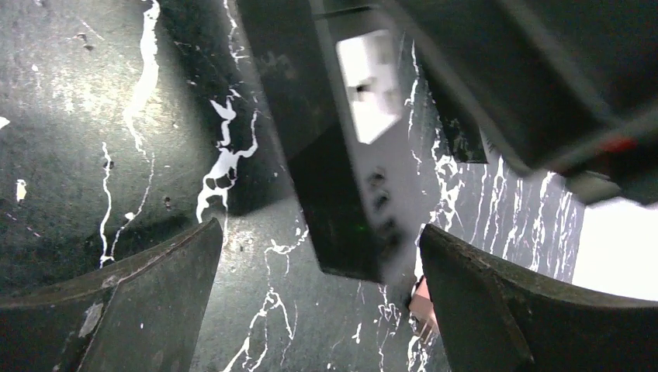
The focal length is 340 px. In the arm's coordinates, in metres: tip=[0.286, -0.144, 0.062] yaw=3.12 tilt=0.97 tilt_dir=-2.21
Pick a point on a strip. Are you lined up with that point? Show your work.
Strip: at (341, 201)
Where the gripper would land if lowered vertically: (317, 229)
Error right in the picture ≈ -0.008 m (measured parallel to the ground, though from here the point appears right of the landing spot)
Error up in the picture ≈ 0.017 m
Picture right, in the arm's axes = (cos(yaw), sin(yaw)) = (cos(3.12), sin(3.12)) = (-1.000, 0.022)
Picture up, in the arm's axes = (-sin(yaw), cos(yaw)) = (-0.022, -1.000)
Move = error right × picture right + error up × picture up = -0.008 × (-1.000, 0.022) + 0.017 × (-0.022, -1.000) = (0.008, -0.017) m
Goal = tip + move = (0.286, -0.144) + (0.008, -0.017) = (0.294, -0.161) m
Length of the move = √(0.008² + (-0.017)²) = 0.019 m
Lined up (within 0.02 m)? 0.019 < 0.02, so yes
